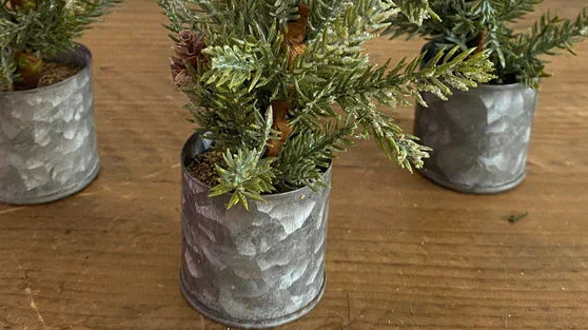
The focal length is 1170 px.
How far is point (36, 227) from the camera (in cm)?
35.6
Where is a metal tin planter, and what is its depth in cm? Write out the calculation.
Location: (252, 252)
Endpoints: (182, 201), (317, 301)
Size in pixels = √((317 − 182)² + (301 − 201)²) = 168 px
Real size ≈ 4.5 cm
Distance from the camera = focal length × real size / size in pixels = 1170 × 4.5 / 168 = 31.3 cm
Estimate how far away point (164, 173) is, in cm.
38.8
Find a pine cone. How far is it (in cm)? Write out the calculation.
Location: (187, 56)
Endpoints: (177, 85), (194, 31)
Size in pixels = √((194 − 177)² + (85 − 31)²) = 57 px
Real size ≈ 1.5 cm
Distance from the camera = focal length × real size / size in pixels = 1170 × 1.5 / 57 = 30.8 cm
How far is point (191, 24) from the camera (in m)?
0.31
